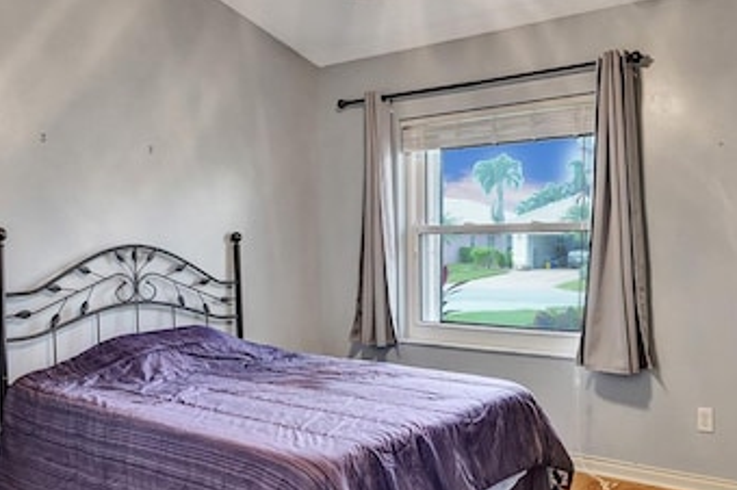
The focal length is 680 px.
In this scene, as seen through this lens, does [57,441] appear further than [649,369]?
No

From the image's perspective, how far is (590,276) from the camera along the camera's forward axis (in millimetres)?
3381

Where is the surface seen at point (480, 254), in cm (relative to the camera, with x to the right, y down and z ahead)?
(67, 6, 405)

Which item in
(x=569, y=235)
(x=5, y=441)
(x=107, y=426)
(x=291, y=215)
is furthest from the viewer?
(x=291, y=215)

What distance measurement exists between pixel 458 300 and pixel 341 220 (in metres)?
0.95

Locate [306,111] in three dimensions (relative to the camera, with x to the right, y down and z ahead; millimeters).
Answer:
(-399, -885, 4575)

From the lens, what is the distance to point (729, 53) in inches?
120

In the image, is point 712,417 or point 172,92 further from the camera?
point 172,92

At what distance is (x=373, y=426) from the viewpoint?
2228 mm

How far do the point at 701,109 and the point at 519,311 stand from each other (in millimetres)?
1454

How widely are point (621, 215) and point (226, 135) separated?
7.43ft

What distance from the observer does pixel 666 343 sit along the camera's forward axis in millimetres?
3248

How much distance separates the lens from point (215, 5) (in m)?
3.99

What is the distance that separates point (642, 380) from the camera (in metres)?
3.32

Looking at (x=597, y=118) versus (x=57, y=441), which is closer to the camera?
(x=57, y=441)

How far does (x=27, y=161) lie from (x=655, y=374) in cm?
314

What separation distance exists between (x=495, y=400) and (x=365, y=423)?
0.62 meters

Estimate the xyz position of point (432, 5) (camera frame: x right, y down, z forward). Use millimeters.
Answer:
(353, -1295, 3682)

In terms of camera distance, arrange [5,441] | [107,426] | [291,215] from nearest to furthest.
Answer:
[107,426] → [5,441] → [291,215]

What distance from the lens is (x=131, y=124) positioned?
3.61m

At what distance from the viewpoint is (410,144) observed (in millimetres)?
4222

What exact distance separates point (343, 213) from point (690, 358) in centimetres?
229

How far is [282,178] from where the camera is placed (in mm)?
4423
